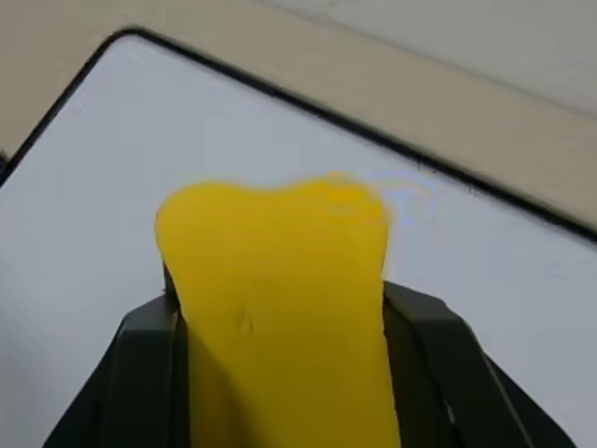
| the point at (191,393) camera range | 8.6 centimetres |
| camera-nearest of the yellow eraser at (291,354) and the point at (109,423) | the point at (109,423) |
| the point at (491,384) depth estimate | 7.5 centimetres |
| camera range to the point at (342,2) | 70.9 centimetres |
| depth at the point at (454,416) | 7.0 centimetres |
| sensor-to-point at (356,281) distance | 9.6 centimetres |
